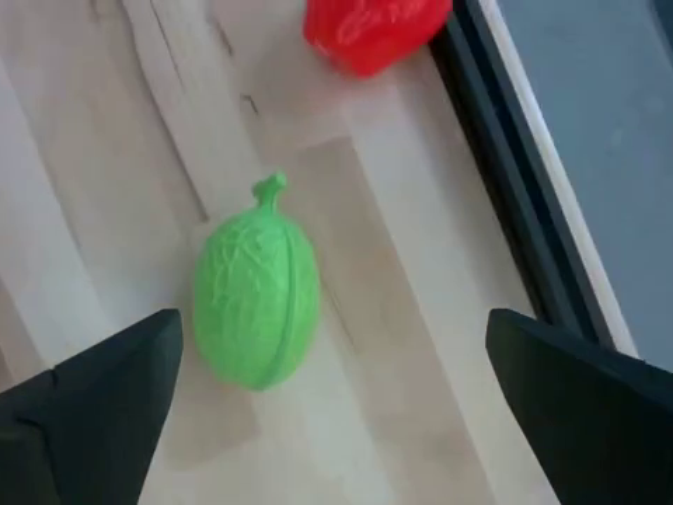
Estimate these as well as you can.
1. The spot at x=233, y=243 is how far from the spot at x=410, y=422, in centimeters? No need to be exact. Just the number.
12
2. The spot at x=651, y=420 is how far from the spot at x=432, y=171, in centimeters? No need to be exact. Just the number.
16
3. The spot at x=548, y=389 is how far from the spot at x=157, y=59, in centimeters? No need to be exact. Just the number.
20
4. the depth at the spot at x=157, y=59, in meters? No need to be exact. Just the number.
0.20
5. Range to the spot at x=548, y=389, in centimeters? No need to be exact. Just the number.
9
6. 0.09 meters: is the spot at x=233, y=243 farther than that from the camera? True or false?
true
